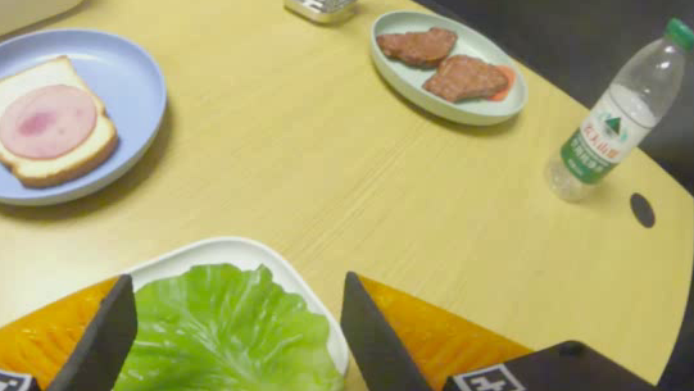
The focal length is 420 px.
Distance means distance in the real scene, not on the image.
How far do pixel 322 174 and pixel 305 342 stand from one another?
163 millimetres

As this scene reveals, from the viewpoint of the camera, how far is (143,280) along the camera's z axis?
0.238 metres

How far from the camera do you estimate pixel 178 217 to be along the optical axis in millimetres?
280

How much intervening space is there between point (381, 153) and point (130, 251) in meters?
0.231

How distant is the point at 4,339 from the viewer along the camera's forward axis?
8.1cm

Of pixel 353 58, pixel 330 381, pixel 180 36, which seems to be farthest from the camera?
pixel 353 58

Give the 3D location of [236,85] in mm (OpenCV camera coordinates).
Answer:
(-103, -119, 374)

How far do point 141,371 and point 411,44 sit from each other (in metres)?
0.464

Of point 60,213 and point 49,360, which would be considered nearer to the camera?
point 49,360

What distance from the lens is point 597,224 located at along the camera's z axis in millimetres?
411

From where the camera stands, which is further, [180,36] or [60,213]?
[180,36]

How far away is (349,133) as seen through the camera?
380 mm

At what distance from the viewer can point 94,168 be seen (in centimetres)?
26.3

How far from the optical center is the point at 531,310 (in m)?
0.324

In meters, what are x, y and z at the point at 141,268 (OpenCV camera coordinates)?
(-0.123, 0.057, 0.237)

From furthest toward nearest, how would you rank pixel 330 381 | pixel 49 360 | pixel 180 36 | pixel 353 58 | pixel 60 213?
1. pixel 353 58
2. pixel 180 36
3. pixel 60 213
4. pixel 330 381
5. pixel 49 360

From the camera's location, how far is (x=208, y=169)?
31.0 centimetres

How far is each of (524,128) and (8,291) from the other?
0.533 metres

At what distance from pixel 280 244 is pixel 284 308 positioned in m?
0.064

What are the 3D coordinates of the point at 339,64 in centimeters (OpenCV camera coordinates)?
(-0.5, -16.3, 44.1)

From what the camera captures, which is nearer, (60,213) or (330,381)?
(330,381)

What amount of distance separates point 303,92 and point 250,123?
74 mm

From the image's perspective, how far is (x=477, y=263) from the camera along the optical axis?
1.106 ft
